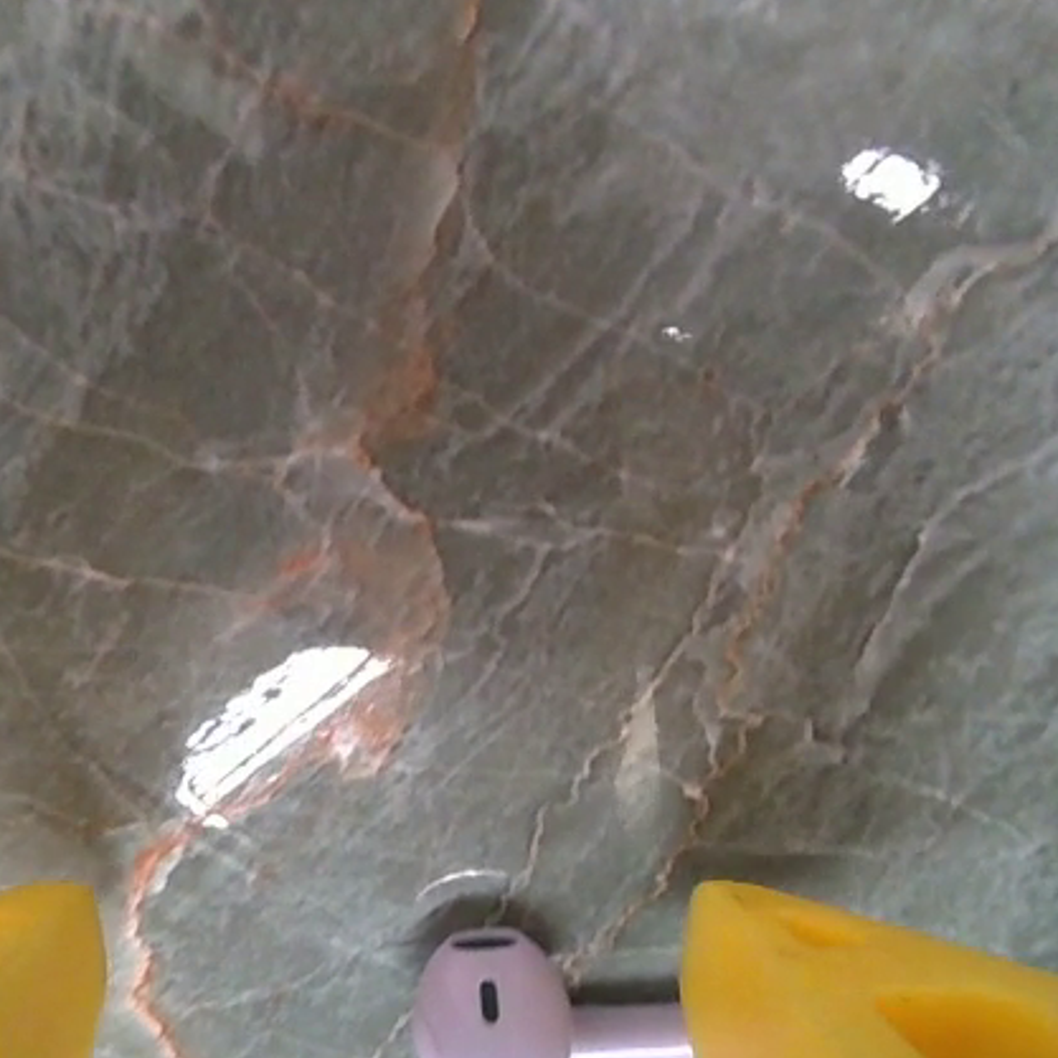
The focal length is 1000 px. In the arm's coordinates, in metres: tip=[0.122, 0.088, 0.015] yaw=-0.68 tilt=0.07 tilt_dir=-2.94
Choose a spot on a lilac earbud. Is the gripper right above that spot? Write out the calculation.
Lilac earbud: at (498, 1031)
Spot straight below the gripper: (394, 888)
Gap right in the image ~ 0.010 m
Gap up in the image ~ -0.012 m
Image right, in the arm's axes = (cos(yaw), sin(yaw)) = (cos(-0.68), sin(-0.68)) = (0.778, -0.629)
Image up, in the arm's axes = (-sin(yaw), cos(yaw)) = (0.629, 0.778)
Move = gap right * image right + gap up * image up = 0.010 * (0.778, -0.629) + (-0.012) * (0.629, 0.778) = (0.000, -0.016) m
Target = tip + move = (0.122, 0.088) + (0.000, -0.016) = (0.122, 0.072) m
Length of the move = sqrt(0.000**2 + (-0.016)**2) = 0.016 m
Lined up (within 0.02 m)? 0.016 < 0.02, so yes
